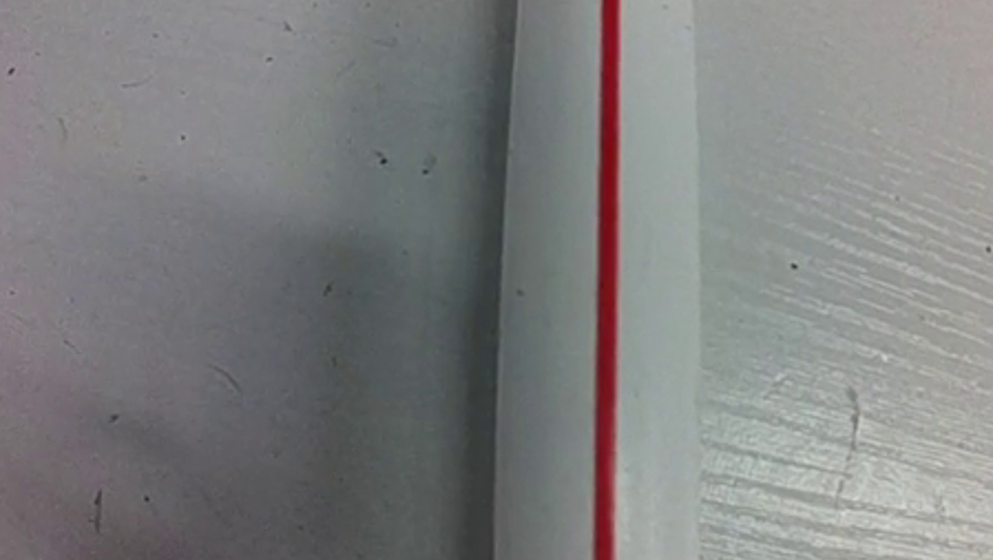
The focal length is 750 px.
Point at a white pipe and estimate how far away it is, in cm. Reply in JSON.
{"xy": [560, 361], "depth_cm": 9.5}
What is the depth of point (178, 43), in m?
0.11
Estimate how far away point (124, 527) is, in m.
0.10
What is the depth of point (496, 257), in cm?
10.9
